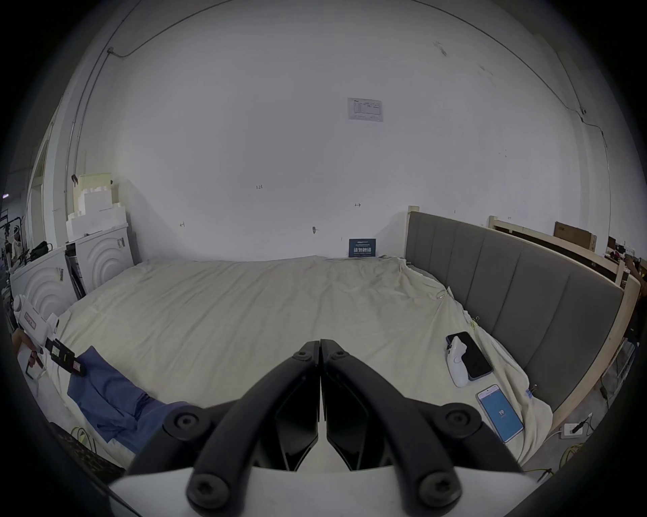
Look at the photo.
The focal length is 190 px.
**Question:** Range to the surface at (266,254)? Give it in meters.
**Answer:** 1.219

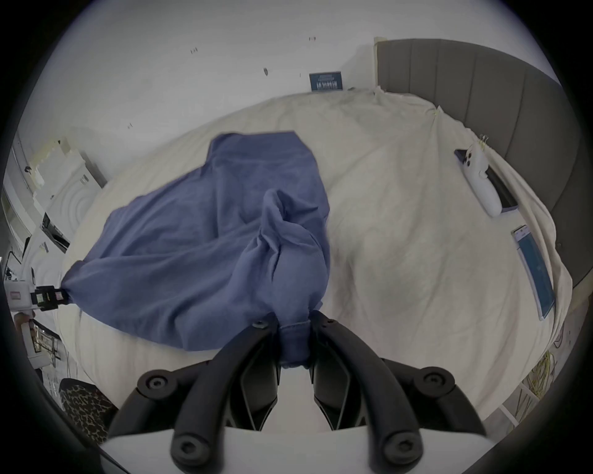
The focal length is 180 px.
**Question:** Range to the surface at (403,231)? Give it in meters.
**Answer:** 0.174

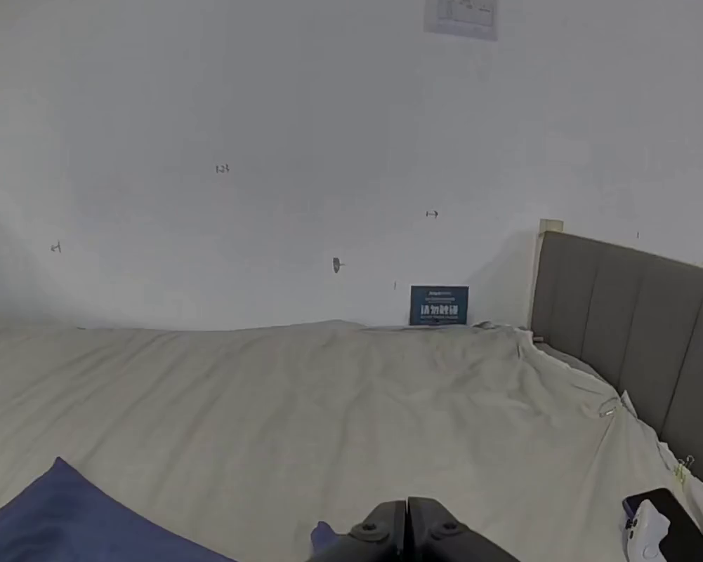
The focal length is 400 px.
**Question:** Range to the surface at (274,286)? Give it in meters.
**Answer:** 1.172

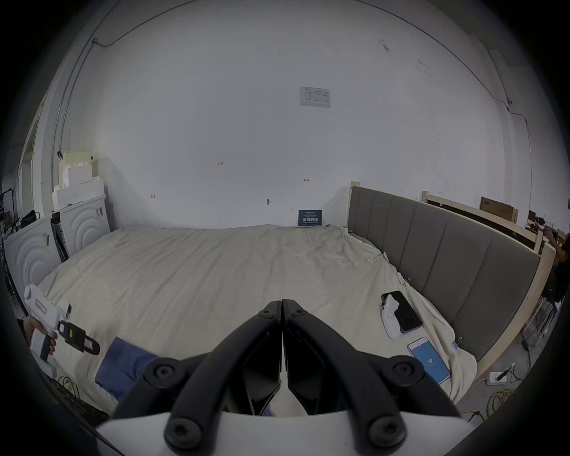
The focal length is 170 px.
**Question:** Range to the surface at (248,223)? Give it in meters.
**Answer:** 1.223

